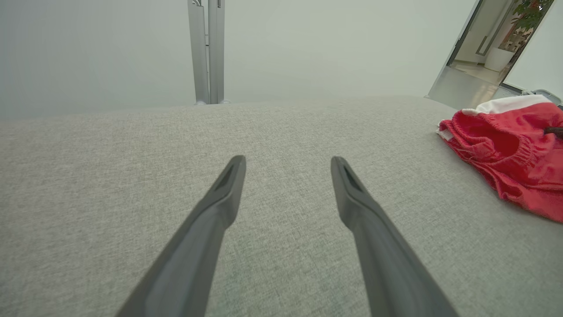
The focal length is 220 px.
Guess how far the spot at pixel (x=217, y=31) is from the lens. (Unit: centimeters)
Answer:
It's roughly 50.8 cm from the lens.
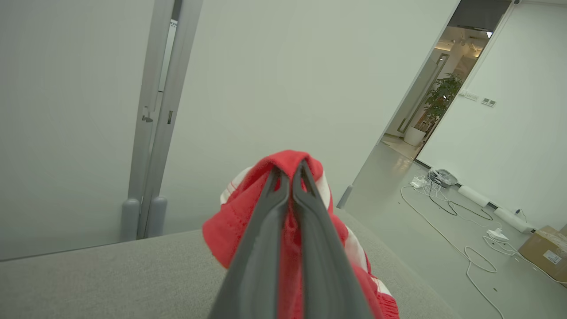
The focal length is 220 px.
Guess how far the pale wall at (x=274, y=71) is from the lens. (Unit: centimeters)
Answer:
It's roughly 60.5 cm from the lens.
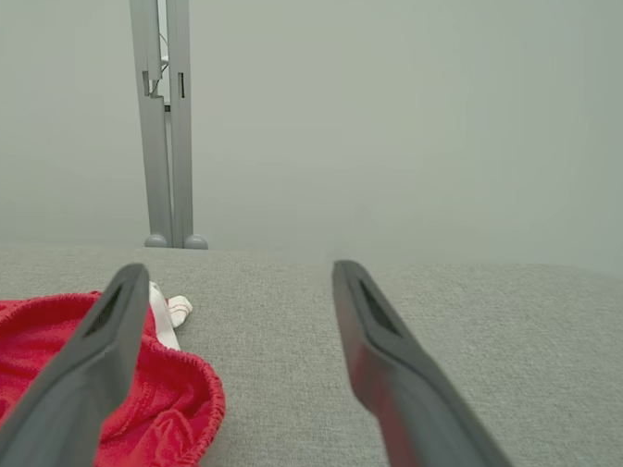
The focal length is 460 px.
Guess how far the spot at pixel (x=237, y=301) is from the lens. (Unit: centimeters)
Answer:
It's roughly 36.0 cm from the lens.
